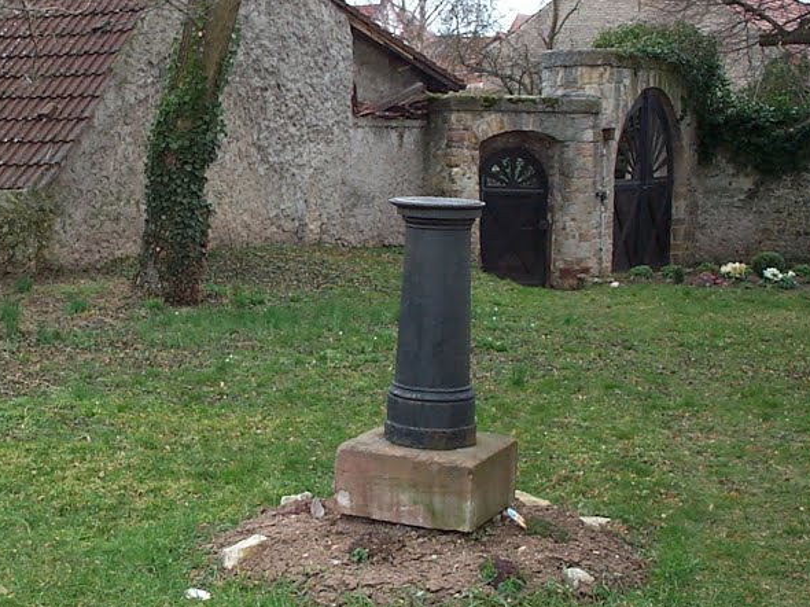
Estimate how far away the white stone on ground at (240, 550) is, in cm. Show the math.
Edges: (220, 562), (267, 539)
True span ≈ 22.0 cm
Apparent span = sqrt((267 - 220)^2 + (562 - 539)^2) = 52 px
Focal length ≈ 1250 px
Depth = focal length * true span / apparent span = 1250 * 22.0 / 52 = 528.8 cm
